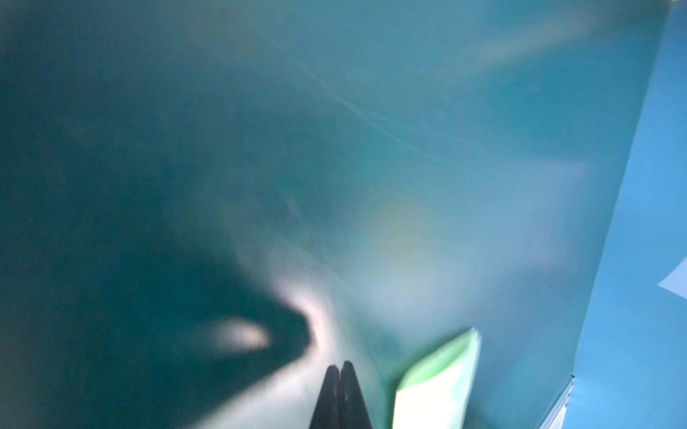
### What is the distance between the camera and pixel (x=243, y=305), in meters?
0.083 meters, roughly.

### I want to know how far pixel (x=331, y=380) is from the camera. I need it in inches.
The depth is 3.2 inches.

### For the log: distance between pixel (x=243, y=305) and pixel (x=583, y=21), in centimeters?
I get 31.2 centimeters.

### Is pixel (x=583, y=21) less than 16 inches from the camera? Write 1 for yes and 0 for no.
1

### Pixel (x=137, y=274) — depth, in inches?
It's about 2.5 inches away.

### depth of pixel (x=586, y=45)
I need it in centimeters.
Around 20.6 centimeters.

